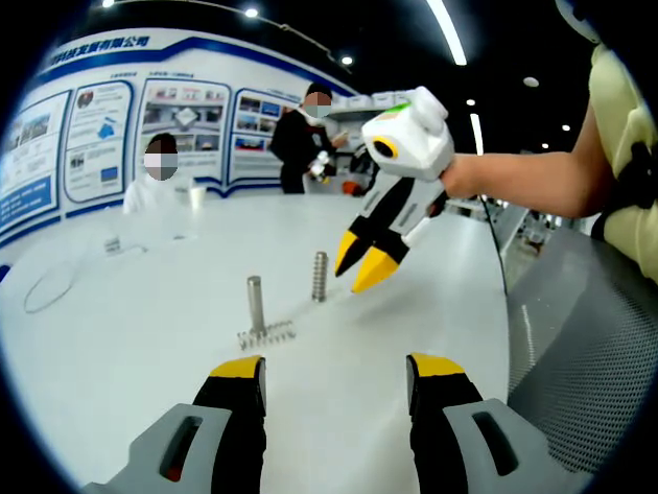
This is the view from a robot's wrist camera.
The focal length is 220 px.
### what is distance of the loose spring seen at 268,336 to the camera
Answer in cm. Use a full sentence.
From the viewpoint of this photo, the loose spring seen at 268,336 is 18.6 cm away.

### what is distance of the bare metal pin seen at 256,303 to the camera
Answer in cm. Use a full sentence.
The bare metal pin seen at 256,303 appears at a camera distance of 17.4 cm.

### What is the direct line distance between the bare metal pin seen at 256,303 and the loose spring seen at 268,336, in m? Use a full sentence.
From the bare metal pin seen at 256,303 to the loose spring seen at 268,336 it is 0.037 m.

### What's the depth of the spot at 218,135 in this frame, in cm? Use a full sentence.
The camera is separated from the spot at 218,135 by 184.8 cm.

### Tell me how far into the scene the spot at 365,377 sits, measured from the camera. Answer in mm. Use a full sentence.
Along the camera's viewing axis, the spot at 365,377 is 150 mm out.

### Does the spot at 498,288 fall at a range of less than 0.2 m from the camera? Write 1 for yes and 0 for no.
0

